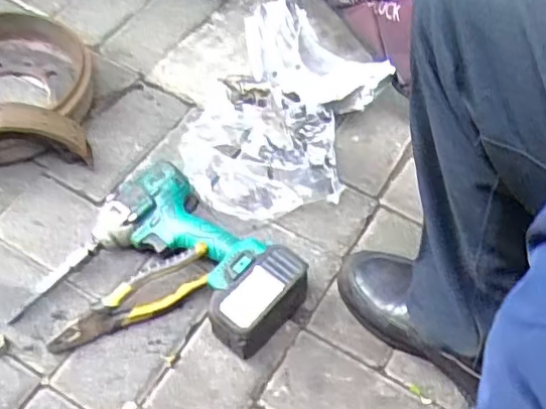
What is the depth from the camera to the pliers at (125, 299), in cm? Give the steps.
Edge pixels: (47, 348), (209, 266)
Real size parallel to the image plane ~ 20.2 cm
Size in the image = sqrt((209 - 47)**2 + (348 - 266)**2) = 182 px
Focal length ~ 630 px
Depth = focal length * real size / size in the image = 630 * 20.2 / 182 = 69.9 cm
